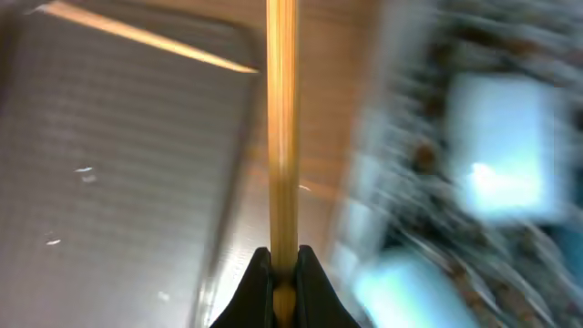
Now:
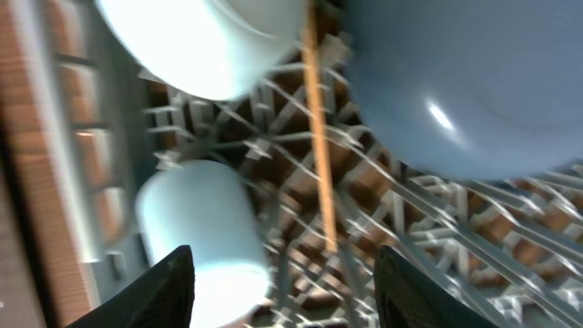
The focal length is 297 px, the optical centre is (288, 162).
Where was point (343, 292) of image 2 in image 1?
out of view
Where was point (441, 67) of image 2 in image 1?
out of view
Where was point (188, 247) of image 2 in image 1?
on the gripper
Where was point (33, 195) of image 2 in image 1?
[234, 215]
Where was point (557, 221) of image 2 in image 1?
out of view
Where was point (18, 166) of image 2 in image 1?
[234, 189]
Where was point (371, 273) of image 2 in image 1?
on the gripper
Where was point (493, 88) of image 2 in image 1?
out of view
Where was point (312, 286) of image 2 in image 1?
out of view
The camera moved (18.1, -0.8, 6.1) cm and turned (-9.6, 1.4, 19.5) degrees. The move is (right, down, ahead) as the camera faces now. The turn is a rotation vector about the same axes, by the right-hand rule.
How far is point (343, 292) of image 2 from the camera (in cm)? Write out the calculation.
In image 1: out of view, so can't triangulate
Depth ~ 27.3 cm
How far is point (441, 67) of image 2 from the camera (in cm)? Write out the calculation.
In image 1: out of view, so can't triangulate
Depth ~ 15.0 cm
